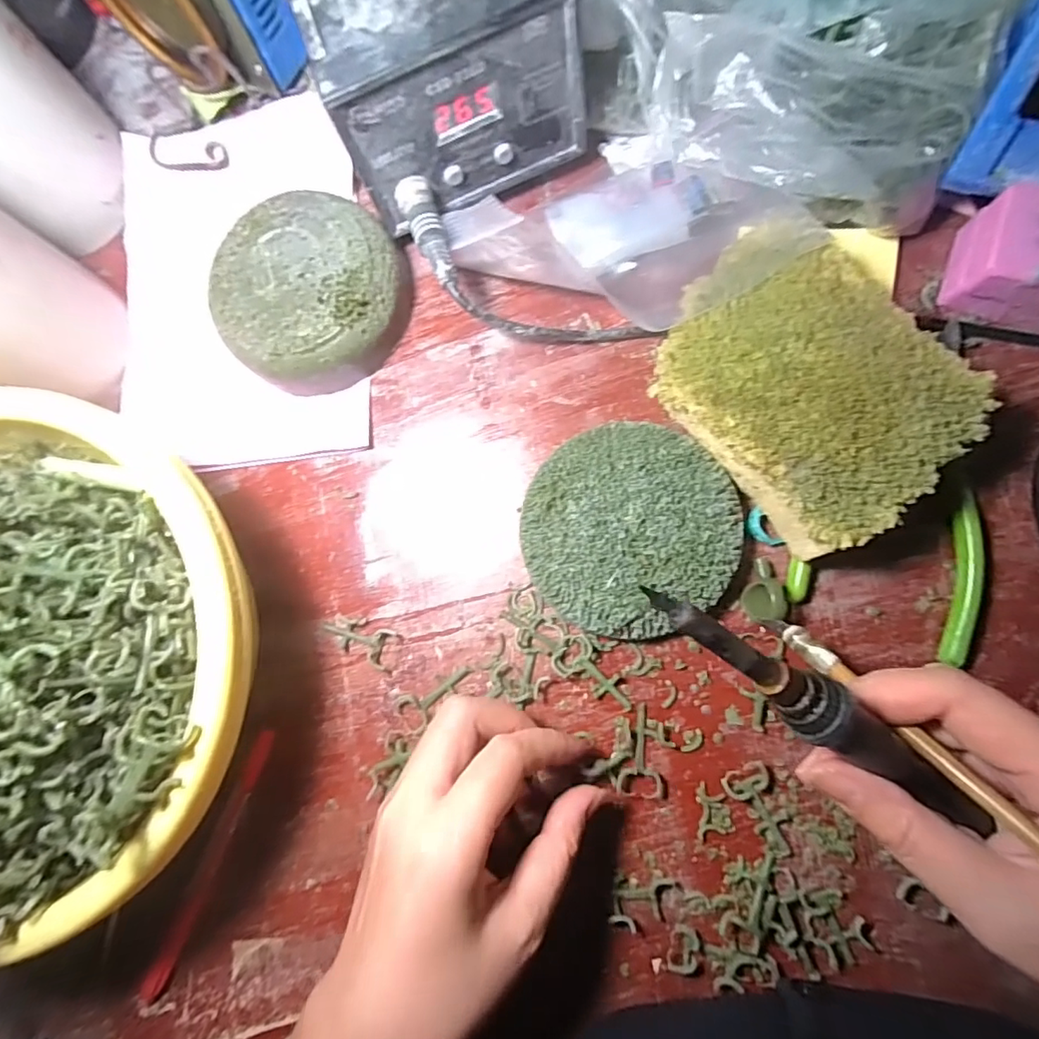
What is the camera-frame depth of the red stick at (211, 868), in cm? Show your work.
Edges: (271, 731), (144, 1006)
Physical size parallel to the image plane ≈ 15.9 cm
Apparent size = √((271 − 144)² + (1006 − 731)²) = 303 px
Focal length ≈ 530 px
Distance from the camera = focal length × physical size ÷ apparent size = 530 × 15.9 ÷ 303 = 27.8 cm
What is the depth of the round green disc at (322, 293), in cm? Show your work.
Edges: (208, 293), (412, 293)
Physical size parallel to the image plane ≈ 11.3 cm
Apparent size = 412 − 208 = 204 px
Distance from the camera = focal length × physical size ÷ apparent size = 530 × 11.3 ÷ 204 = 29.4 cm
